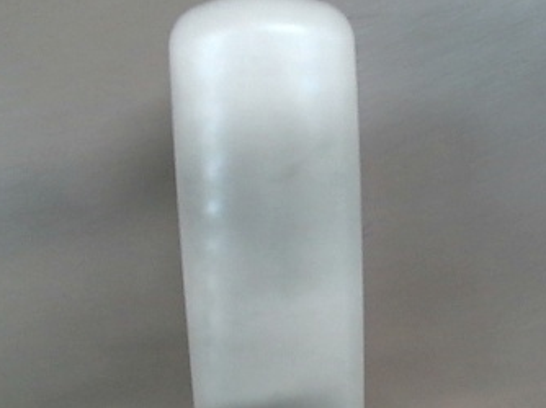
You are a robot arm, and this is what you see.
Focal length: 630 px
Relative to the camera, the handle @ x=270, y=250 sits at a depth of 13 centimetres.
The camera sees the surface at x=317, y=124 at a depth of 13 centimetres.
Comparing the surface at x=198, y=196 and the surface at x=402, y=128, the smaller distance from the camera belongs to the surface at x=198, y=196.
